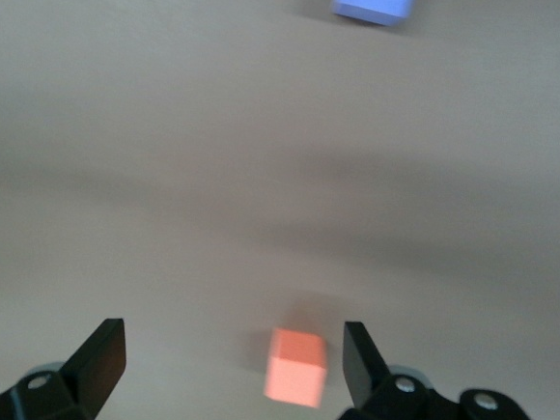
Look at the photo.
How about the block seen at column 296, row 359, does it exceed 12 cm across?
No
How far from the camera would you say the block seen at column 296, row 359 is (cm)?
I'd say 45.9 cm.
